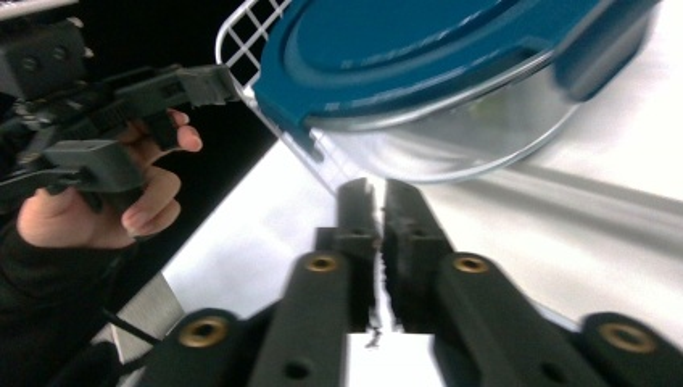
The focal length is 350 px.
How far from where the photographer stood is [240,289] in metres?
0.463

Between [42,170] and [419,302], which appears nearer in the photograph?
[419,302]

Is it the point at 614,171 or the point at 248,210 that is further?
the point at 248,210

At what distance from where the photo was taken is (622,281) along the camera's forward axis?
0.844 ft

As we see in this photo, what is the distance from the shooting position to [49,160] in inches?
6.65

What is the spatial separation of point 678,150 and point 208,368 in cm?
38.9

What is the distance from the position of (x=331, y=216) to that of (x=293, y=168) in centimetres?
13.7

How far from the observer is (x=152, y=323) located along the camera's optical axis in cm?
151.7

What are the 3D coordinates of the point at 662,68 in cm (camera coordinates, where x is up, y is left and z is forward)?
(12.4, -31.9, 34.6)

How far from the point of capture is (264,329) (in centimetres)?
6.4

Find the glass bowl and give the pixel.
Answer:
[451, 73]

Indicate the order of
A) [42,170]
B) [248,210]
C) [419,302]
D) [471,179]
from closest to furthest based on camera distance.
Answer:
[419,302], [42,170], [471,179], [248,210]

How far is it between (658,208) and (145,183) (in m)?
0.389

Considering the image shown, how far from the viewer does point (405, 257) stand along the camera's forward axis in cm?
7.7

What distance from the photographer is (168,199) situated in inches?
10.08

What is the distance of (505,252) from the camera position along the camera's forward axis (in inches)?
12.24

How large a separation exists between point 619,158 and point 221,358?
37.3 centimetres

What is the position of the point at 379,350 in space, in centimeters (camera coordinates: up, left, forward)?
(-14.9, -3.6, 33.0)
